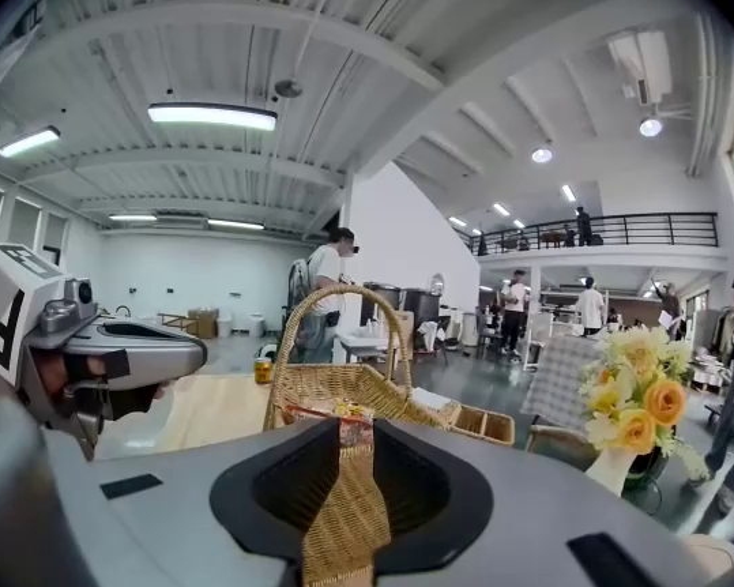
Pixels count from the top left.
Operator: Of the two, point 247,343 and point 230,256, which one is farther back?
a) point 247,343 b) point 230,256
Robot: b
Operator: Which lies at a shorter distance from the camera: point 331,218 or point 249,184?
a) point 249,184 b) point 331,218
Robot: a
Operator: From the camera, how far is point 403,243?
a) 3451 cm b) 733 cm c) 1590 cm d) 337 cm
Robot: d
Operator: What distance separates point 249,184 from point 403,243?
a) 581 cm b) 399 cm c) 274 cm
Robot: c
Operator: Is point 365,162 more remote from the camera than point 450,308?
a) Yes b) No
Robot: b
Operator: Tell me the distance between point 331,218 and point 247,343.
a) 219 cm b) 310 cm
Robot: b
